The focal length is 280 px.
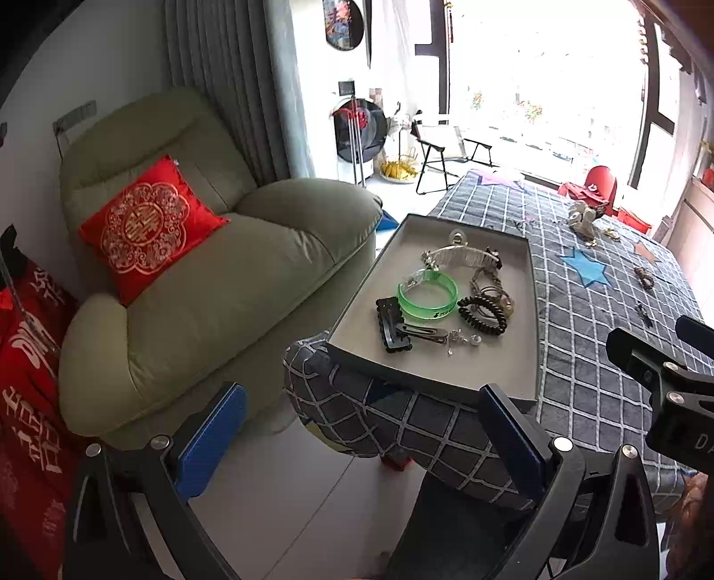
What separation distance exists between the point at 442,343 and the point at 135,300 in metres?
0.744

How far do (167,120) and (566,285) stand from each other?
50.16 inches

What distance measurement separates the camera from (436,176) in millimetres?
2025

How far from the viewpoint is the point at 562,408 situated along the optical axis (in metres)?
0.217

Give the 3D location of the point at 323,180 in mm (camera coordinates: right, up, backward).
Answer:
(-108, 368, -753)

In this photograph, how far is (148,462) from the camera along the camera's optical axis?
0.165 ft

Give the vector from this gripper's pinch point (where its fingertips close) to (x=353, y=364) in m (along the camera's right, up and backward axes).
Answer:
(-0.006, -0.023, -0.134)

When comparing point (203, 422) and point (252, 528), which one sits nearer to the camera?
point (203, 422)

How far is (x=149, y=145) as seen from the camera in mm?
637

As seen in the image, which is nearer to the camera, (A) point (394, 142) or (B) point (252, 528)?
(B) point (252, 528)

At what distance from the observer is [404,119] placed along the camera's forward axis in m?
1.671

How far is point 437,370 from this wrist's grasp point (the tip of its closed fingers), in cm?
15.9

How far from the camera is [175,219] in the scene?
64.7cm

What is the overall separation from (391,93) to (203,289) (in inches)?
83.84

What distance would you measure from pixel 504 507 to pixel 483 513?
2.4 centimetres

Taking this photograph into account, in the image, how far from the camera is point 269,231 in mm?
649

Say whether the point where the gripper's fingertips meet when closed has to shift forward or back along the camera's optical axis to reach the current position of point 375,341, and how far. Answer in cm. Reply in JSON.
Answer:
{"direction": "forward", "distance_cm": 16.5}

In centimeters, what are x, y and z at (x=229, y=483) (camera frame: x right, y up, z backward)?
(-39.0, -53.2, -62.9)

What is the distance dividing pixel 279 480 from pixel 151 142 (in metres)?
1.195

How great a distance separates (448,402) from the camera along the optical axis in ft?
0.786

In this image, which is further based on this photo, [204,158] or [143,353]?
[204,158]

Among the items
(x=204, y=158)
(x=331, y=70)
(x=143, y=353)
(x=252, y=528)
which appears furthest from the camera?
(x=331, y=70)

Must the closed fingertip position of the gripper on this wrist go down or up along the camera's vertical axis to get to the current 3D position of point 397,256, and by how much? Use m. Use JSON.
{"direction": "up", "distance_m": 0.107}

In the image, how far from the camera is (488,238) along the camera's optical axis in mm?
399

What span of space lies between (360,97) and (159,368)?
1.973 m

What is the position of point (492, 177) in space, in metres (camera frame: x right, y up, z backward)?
(0.385, 0.371, -0.673)

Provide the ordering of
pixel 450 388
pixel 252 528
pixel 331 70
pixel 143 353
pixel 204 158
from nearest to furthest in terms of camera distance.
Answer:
1. pixel 450 388
2. pixel 143 353
3. pixel 252 528
4. pixel 204 158
5. pixel 331 70
